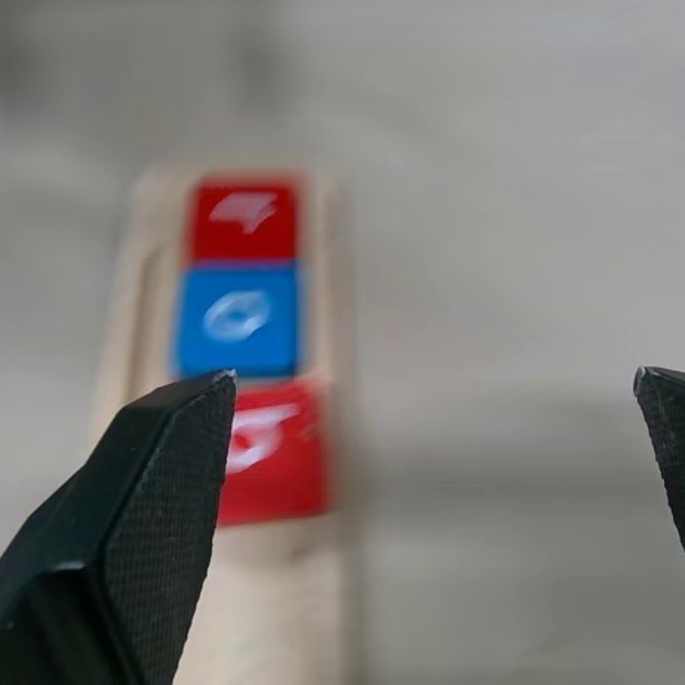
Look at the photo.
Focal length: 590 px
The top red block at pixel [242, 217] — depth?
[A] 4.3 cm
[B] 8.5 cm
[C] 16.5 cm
[C]
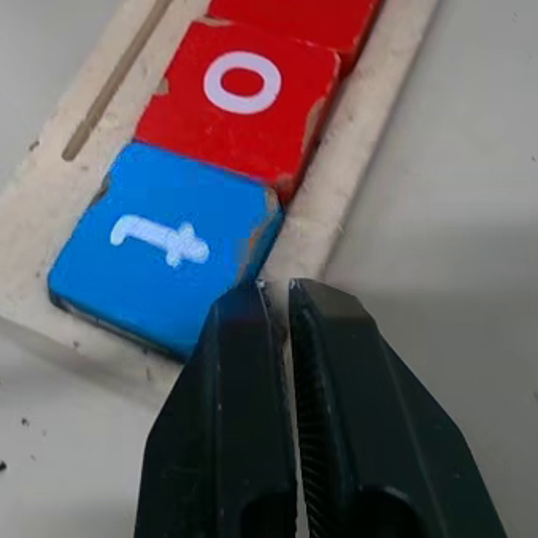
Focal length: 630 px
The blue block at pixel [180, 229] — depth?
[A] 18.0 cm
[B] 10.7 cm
[B]
